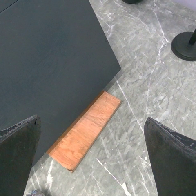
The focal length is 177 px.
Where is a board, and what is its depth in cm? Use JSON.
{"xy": [8, 73], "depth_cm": 31.7}
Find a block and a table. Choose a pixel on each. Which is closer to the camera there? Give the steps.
Block: at (88, 130), depth ≈ 44.9 cm
Table: at (37, 61), depth ≈ 34.4 cm
Comparison: 34.4 < 44.9
Closer: table
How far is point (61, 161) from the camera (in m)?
0.420
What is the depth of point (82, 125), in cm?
45.6
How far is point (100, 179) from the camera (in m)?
0.406
